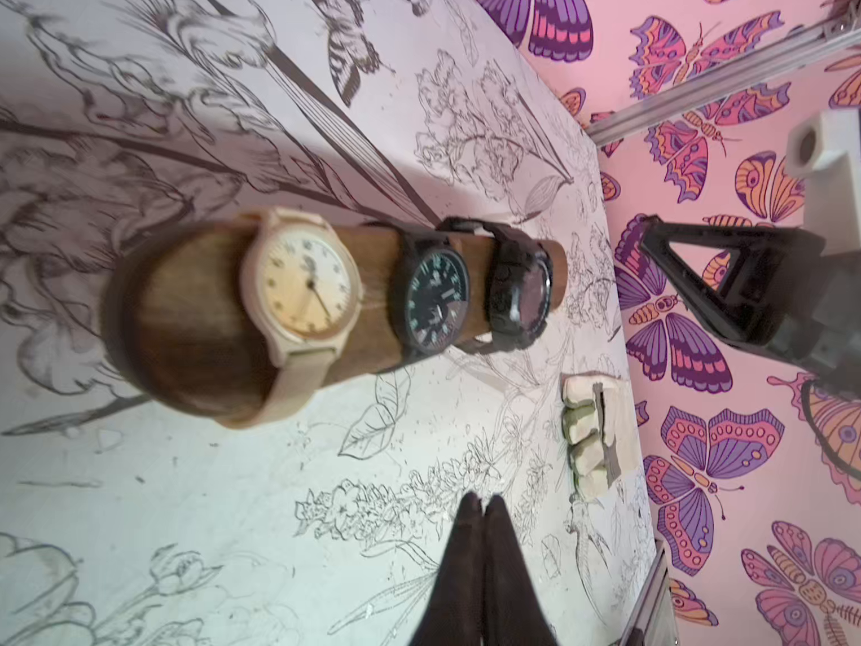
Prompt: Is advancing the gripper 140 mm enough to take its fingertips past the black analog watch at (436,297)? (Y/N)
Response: Y.

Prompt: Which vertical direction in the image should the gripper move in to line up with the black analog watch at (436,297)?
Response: Up.

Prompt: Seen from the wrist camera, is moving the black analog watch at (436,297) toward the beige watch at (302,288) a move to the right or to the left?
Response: Left.

